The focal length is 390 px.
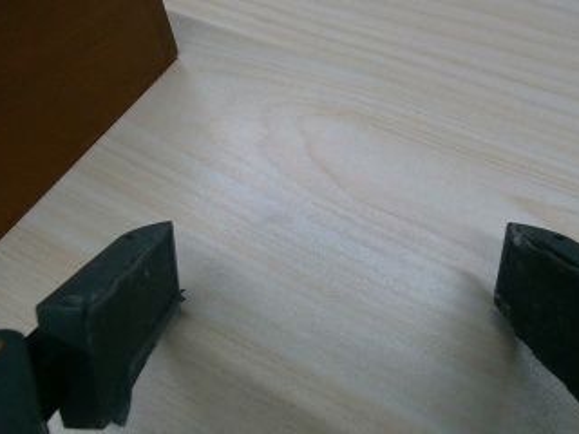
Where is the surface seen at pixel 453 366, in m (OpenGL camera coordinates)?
(0.038, -0.035, -0.090)

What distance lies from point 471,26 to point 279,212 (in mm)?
111

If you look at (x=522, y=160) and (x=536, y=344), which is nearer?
(x=536, y=344)

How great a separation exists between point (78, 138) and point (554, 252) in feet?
0.421

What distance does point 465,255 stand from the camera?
0.104 metres

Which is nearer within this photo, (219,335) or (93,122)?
(219,335)

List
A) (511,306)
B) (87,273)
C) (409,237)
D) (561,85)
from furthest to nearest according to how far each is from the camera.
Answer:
(561,85) → (409,237) → (511,306) → (87,273)

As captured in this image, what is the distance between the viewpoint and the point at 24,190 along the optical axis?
0.112 m

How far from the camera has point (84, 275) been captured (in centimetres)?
6.5

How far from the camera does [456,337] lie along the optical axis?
9.4 cm

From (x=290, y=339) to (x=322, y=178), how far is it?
1.90 inches

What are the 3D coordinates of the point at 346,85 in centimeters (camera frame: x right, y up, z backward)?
(2.0, 4.6, -13.7)

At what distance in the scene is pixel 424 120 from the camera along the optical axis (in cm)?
12.9

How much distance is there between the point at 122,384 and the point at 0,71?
0.079m

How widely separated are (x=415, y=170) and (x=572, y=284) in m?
0.059

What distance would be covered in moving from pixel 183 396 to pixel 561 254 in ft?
0.278

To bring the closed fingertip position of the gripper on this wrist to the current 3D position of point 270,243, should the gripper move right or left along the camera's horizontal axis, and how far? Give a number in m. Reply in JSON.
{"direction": "left", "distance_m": 0.018}

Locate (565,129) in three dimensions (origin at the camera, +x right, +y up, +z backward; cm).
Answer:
(9.0, 2.9, -12.4)

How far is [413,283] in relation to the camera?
0.333ft

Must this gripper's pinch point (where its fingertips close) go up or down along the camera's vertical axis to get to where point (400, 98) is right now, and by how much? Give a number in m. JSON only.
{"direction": "up", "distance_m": 0.049}

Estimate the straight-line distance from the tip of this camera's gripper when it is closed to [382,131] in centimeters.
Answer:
4.3

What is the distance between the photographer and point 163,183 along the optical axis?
0.120 meters

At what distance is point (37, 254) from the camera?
10.9 centimetres

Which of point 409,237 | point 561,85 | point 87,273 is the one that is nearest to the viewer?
point 87,273

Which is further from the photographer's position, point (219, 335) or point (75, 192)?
point (75, 192)

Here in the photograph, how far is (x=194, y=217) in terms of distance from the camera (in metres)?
0.114

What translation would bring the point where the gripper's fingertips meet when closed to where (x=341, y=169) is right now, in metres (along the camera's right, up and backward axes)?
(0.003, 0.023, -0.008)
